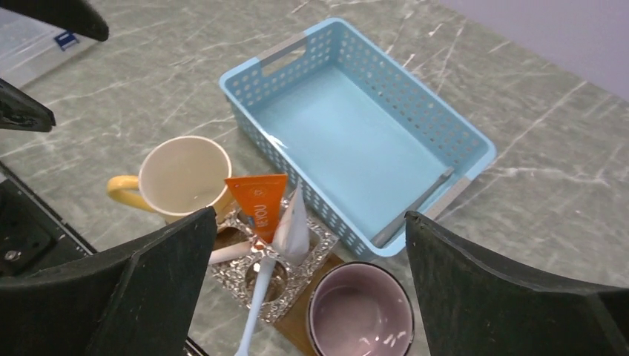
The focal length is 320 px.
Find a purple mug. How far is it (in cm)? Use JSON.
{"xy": [359, 318], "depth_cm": 33.4}
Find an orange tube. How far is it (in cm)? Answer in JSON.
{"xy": [256, 190], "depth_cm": 25.1}
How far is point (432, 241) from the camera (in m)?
0.112
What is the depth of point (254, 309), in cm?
25.0
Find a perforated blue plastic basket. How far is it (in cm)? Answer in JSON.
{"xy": [348, 124], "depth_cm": 48.3}
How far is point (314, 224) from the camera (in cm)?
30.1
